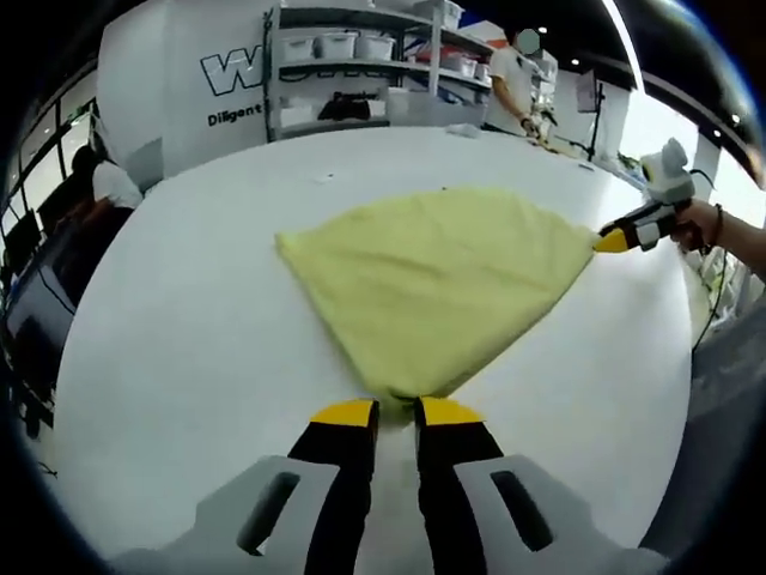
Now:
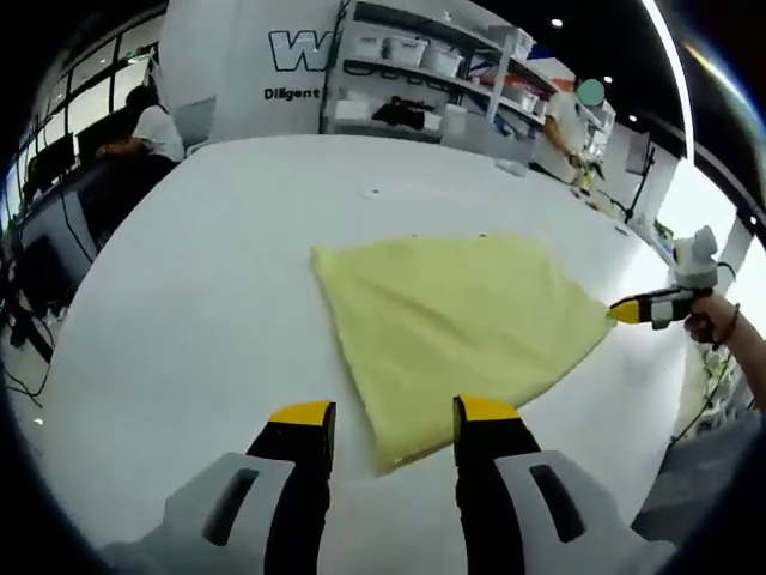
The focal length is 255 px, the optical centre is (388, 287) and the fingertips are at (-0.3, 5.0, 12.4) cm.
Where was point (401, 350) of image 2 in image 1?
[382, 300]
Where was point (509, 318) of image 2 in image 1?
[490, 252]
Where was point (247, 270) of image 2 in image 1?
[217, 272]
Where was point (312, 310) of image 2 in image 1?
[285, 289]
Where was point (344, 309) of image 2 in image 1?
[316, 279]
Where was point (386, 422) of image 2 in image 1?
[379, 371]
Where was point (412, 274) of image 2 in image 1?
[378, 234]
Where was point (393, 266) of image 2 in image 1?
[358, 231]
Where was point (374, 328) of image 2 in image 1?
[349, 288]
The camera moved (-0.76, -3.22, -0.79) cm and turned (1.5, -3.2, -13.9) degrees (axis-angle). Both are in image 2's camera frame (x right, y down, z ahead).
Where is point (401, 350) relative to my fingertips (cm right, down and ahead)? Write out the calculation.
Match in image 1: (382, 300)
Lens distortion: small
Corrected for the turn = (382, 300) rotated by (-1.5, 3.2, 13.9) degrees = (392, 307)
Shift in y = 307 − 350 = -43 px
Pixels from centre = 307 − 287 = 20 px
Depth = (focal length × move down − pixels from centre × move ahead) ÷ shift = (255 × (-3.22) − 20 × (-0.79)) ÷ (-43) = (-821.1 − (-15.8)) ÷ (-43) = -805.3 ÷ (-43) = 18.7 cm
Right of the camera = (x − centre x) × depth ÷ focal length = (401 − 388) × 18.7 ÷ 255 = 1.0 cm
Down from the camera = (y − centre y) × depth ÷ focal length = (350 − 287) × 18.7 ÷ 255 = 4.6 cm
Offset = (right, down, depth) − fingertips = (1.0, 4.6, 18.7) − (-0.3, 5.0, 12.4) = (1.3, -0.4, 6.3) cm
Between the fingers? no
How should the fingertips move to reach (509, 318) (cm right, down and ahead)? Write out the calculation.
Match in image 1: (490, 252)
Lens distortion: too large to triangulate
Depth ≈ 23.7 cm
Right of the camera ≈ 12.2 cm
Down from the camera ≈ 3.1 cm
Offset = (right, down, depth) − fingertips = (12.2, 3.1, 23.7) − (-0.3, 5.0, 12.4) = (12.5, -1.9, 11.3) cm
Between the fingers? no
